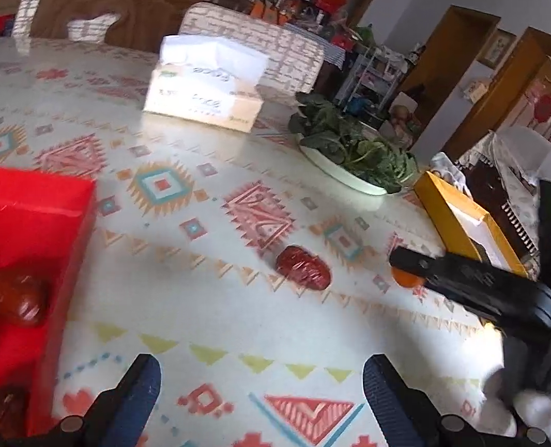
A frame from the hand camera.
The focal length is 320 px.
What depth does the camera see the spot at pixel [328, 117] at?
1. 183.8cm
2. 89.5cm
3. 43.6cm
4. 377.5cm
3
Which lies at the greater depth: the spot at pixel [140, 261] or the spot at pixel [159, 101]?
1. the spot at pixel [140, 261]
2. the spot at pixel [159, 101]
2
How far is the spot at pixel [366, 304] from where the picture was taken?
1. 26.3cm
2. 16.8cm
1
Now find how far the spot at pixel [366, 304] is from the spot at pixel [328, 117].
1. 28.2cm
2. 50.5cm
1
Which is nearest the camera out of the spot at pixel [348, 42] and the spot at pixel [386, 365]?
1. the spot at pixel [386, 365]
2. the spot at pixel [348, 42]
1
